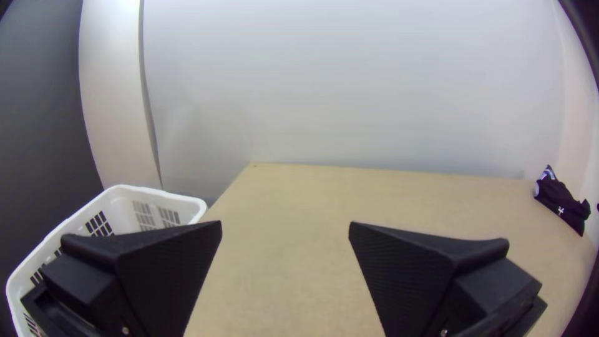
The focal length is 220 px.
Depth to the spot at (261, 255), please.

12.1 in

What's the distance from my viewpoint to the spot at (140, 97)?

24.9 in

Distance of the spot at (239, 213) from the lens?

16.0 in

In this image, is the spot at (329, 324) over 4 in away from the camera?

Yes

does the spot at (102, 198) sit closer to the lens than the spot at (392, 244) does

No

